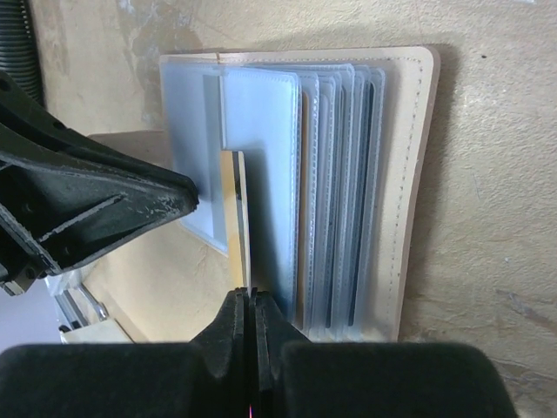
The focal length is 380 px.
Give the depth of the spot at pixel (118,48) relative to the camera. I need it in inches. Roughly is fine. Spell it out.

ten inches

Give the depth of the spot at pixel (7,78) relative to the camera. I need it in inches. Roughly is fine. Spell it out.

seven inches

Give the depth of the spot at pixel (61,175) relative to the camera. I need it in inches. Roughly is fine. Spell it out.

seven inches

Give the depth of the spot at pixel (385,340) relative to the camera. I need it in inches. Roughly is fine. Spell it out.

five inches

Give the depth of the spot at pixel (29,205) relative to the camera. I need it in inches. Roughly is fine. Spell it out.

seven inches

